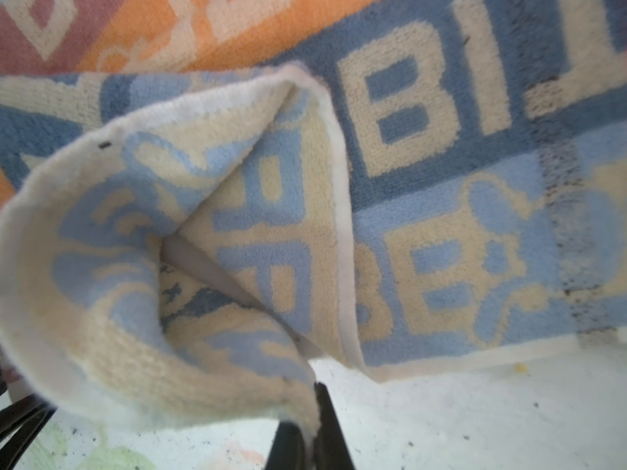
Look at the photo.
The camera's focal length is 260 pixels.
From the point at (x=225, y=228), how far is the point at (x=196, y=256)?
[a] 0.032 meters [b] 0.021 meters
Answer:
[b]
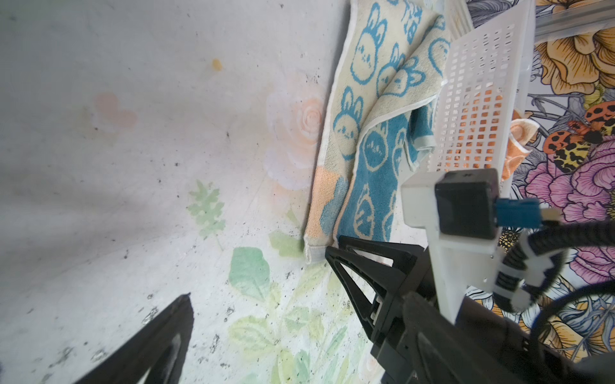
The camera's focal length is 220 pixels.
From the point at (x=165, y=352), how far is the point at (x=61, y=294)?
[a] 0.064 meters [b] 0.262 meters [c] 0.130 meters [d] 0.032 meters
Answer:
[a]
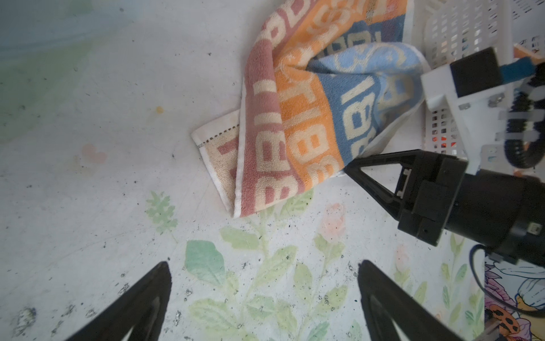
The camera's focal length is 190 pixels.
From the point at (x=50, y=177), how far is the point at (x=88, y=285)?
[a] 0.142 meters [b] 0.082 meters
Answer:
[b]
